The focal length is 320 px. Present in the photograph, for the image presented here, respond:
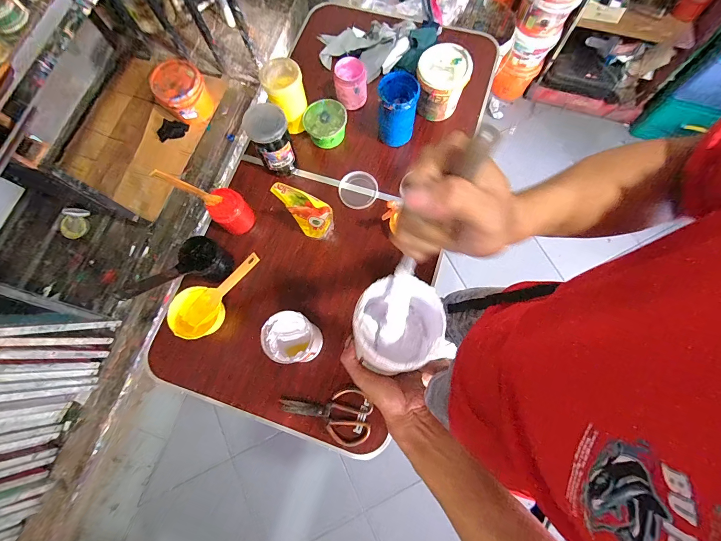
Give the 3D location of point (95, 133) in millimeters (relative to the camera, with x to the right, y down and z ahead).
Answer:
(-1329, -686, 1614)

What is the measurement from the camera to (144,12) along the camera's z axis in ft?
4.824

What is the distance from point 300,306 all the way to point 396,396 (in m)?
0.412

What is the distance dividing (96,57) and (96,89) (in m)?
0.148

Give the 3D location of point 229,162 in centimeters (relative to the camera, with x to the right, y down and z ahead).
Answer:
(-63.9, -52.9, 157.5)

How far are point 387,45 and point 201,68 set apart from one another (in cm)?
117.7

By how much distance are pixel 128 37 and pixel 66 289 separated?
4.271 ft

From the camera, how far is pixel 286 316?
0.667m

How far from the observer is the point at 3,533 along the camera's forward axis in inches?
43.90

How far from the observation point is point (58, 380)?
115.0cm

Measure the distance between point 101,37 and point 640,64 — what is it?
257.5cm

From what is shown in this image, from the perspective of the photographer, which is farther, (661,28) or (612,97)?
(612,97)

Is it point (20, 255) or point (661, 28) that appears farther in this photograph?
point (20, 255)

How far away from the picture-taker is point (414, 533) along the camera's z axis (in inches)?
52.09

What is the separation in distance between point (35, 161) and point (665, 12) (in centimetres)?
225.2

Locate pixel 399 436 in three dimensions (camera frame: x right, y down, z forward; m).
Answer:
(0.049, 0.209, 0.404)

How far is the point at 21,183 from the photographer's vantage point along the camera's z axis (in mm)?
1501

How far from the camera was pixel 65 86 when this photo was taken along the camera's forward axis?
60.97 inches

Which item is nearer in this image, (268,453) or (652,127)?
(268,453)

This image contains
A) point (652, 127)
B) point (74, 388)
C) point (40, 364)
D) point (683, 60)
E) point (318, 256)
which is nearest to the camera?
point (318, 256)

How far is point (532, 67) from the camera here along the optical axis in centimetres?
151.8

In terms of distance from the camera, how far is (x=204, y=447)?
1.363 m

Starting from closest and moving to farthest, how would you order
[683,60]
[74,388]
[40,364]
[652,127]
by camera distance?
[40,364] < [74,388] < [683,60] < [652,127]
